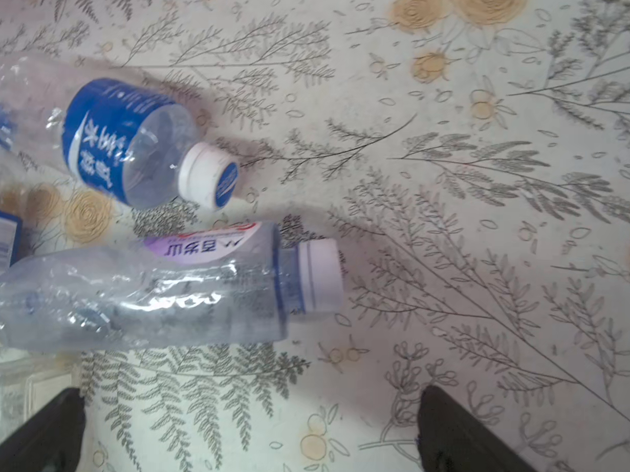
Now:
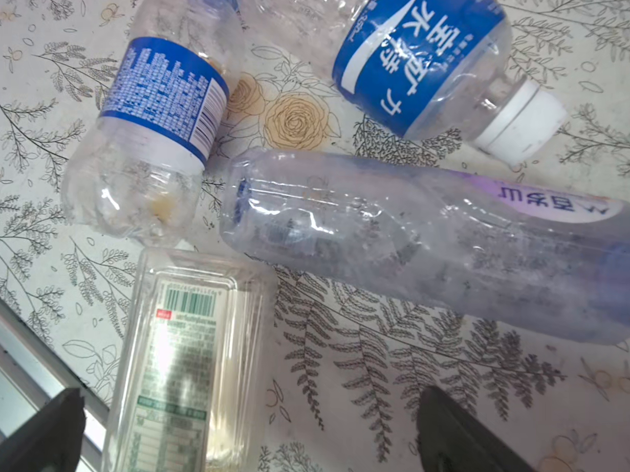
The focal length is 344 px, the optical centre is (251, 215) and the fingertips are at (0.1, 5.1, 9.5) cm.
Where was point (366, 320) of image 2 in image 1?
[160, 366]
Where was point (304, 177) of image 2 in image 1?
[31, 284]
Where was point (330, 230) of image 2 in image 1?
[56, 319]
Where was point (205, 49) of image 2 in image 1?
out of view
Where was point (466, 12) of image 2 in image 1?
[119, 119]
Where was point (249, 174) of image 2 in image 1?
out of view
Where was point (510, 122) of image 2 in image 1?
[186, 184]
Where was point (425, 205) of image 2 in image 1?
[115, 279]
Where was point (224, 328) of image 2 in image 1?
out of view
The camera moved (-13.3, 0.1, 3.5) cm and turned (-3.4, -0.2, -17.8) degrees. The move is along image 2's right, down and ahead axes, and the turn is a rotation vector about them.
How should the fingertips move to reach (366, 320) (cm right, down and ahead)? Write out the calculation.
Match in image 1: (160, 366)
Lens distortion: small
Without the rotation = (160, 366) rotated by (3.4, 0.2, 17.8) degrees = (125, 309)
Disparity in x = 125 - 366 = -241 px
Pixels from centre = 125 - 251 = -126 px
Depth = (focal length * move right - pixels from centre * move ahead) / disparity = (344 * (-13.3) - (-126) * 3.5) / (-241) = (-4575.2 - (-441)) / (-241) = -4134.2 / (-241) = 17.2 cm
Right of the camera: about 5.7 cm
Down from the camera: about 4.9 cm
Offset = (right, down, depth) - fingertips = (5.7, 4.9, 17.2) - (0.1, 5.1, 9.5) = (5.6, -0.2, 7.7) cm
Is that point where the fingertips would close? no
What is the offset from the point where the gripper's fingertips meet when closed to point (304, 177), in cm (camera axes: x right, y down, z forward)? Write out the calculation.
Match in image 1: (31, 284)
Lens distortion: small
Without the rotation = (31, 284) rotated by (3.4, 0.2, 17.8) degrees = (26, 194)
Disparity in x = 26 - 304 = -278 px
Pixels from centre = 26 - 251 = -225 px
Depth = (focal length * move right - pixels from centre * move ahead) / disparity = (344 * (-13.3) - (-225) * 3.5) / (-278) = (-4575.2 - (-787.5)) / (-278) = -3787.7 / (-278) = 13.6 cm
Right of the camera = (x - centre x) * depth / focal length = (304 - 251) * 13.6 / 344 = 2.1 cm
Down from the camera = (y - centre y) * depth / focal length = (177 - 215) * 13.6 / 344 = -1.5 cm
Offset = (right, down, depth) - fingertips = (2.1, -1.5, 13.6) - (0.1, 5.1, 9.5) = (2.0, -6.6, 4.1) cm
Is that point where the fingertips would close? no
